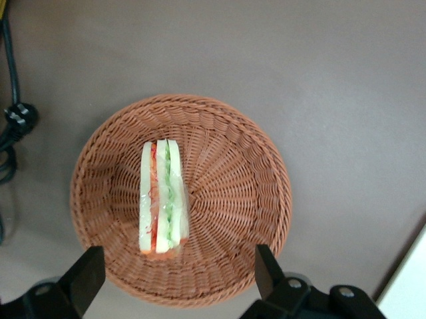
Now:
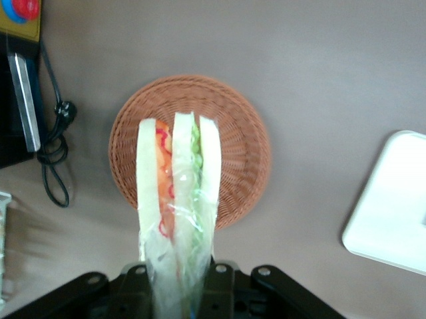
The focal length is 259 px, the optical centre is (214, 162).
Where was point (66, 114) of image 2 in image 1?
[21, 121]
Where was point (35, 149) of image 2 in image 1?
out of view
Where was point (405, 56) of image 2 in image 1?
out of view
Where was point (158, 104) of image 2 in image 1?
[152, 128]
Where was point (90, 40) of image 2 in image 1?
[75, 31]
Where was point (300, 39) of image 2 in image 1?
[342, 76]
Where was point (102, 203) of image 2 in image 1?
[51, 245]
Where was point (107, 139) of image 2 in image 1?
[74, 163]
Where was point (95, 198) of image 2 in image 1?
[43, 238]
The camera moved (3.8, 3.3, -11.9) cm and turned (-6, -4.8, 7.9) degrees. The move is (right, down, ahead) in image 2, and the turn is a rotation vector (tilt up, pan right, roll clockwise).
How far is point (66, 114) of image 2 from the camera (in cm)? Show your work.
Same point in image 1: (21, 121)
Lens distortion: small
With the camera's turn undone = (21, 121) rotated by (6, 4.8, -7.9) degrees = (45, 121)
Disparity in x = 45 - 66 = -21 px
Pixels from centre = 45 - 214 = -169 px
Depth = (focal length × move right - pixels from centre × move ahead) / disparity = (259 × 3.8 - (-169) × (-11.9)) / (-21) = (984.2 - 2011.1) / (-21) = -1026.9 / (-21) = 48.9 cm
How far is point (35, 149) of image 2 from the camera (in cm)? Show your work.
Same point in image 1: out of view, so can't triangulate
Depth by eye ≈ 43.3 cm
